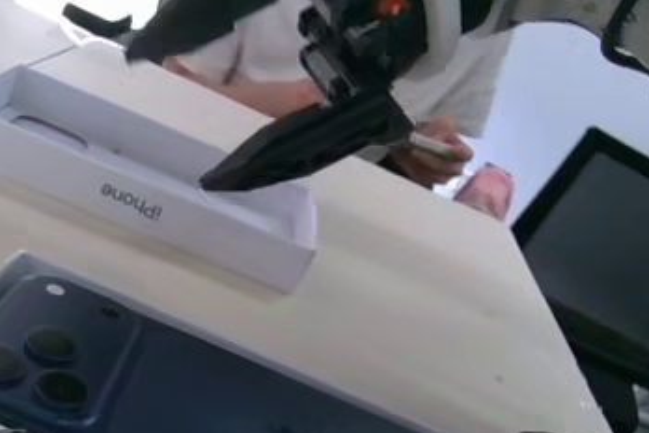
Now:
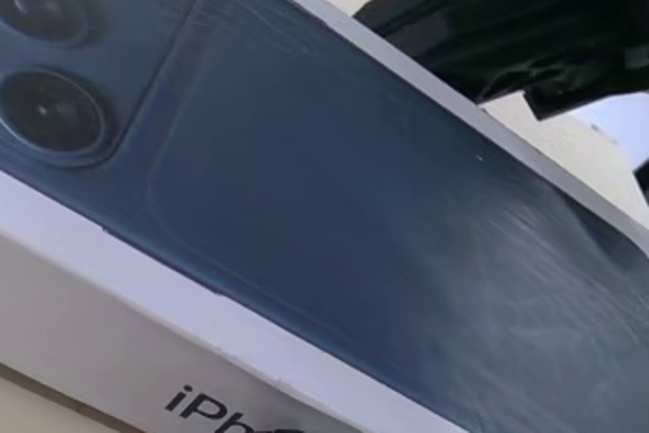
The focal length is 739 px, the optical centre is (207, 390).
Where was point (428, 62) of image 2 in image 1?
hidden
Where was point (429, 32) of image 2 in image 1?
hidden
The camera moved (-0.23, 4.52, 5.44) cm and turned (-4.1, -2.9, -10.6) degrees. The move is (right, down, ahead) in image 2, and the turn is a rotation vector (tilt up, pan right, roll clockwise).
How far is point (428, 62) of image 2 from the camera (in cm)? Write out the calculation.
Match in image 1: hidden, so can't triangulate
Depth ≈ 17.8 cm
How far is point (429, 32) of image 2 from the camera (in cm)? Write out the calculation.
Match in image 1: hidden, so can't triangulate
Depth ≈ 17.4 cm
